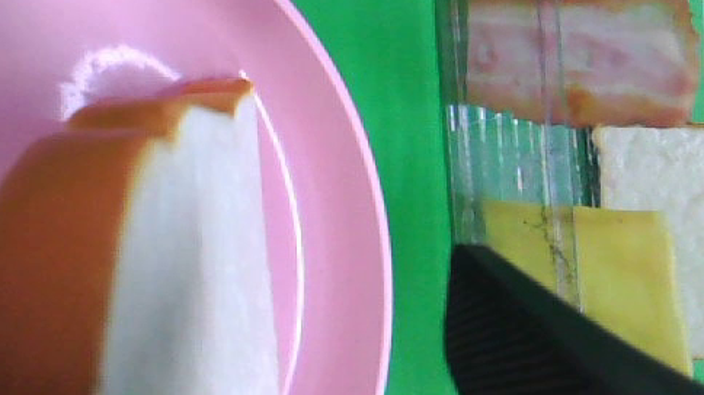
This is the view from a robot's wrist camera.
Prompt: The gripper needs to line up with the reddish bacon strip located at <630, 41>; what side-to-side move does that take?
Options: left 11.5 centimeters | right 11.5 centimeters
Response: right 11.5 centimeters

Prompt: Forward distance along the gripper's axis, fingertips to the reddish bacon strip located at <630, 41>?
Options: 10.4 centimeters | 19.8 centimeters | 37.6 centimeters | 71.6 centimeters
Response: 10.4 centimeters

